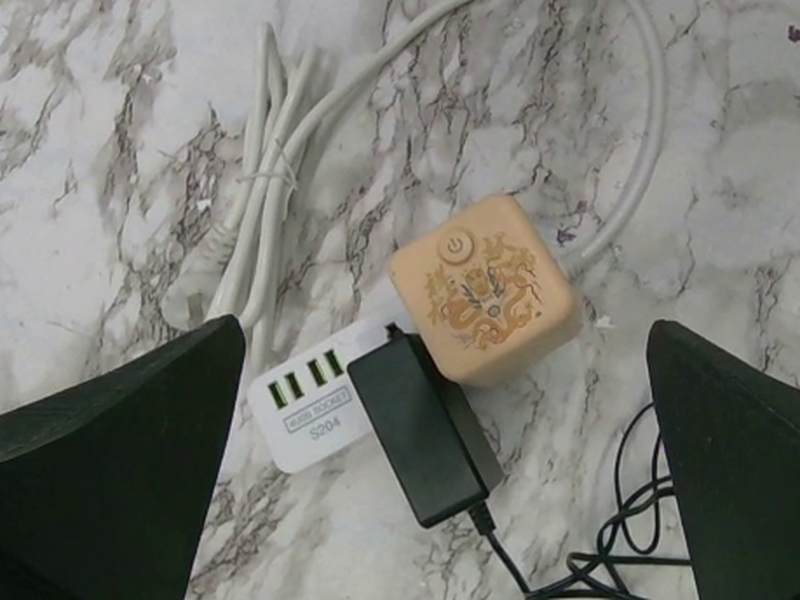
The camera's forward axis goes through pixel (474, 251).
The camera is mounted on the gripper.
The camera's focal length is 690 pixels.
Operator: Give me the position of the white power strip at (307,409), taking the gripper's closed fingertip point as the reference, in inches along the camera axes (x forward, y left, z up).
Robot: 6.6, 2.8, -2.1
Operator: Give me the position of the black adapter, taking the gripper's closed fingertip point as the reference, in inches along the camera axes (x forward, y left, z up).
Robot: 4.4, 0.3, -2.3
